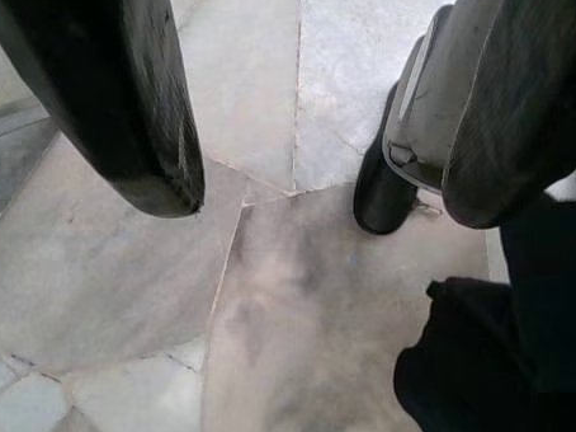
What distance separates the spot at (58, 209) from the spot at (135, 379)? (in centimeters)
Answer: approximately 23.1 cm
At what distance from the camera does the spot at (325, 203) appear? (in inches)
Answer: approximately 24.2 in
